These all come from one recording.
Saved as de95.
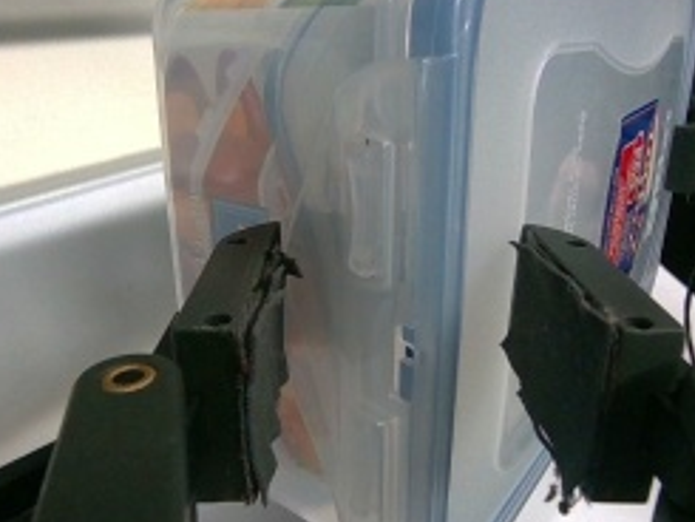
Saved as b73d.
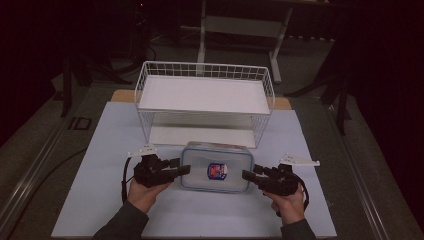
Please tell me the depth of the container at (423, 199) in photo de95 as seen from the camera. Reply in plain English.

Looks like 3.6 inches.

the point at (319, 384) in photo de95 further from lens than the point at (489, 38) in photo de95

yes

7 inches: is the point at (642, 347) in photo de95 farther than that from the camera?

no

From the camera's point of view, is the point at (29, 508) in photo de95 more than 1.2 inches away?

yes

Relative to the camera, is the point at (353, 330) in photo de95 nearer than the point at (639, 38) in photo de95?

yes

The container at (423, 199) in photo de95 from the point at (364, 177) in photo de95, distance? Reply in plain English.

About 0.4 inches apart.

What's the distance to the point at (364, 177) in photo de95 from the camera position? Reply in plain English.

Roughly 3.8 inches.

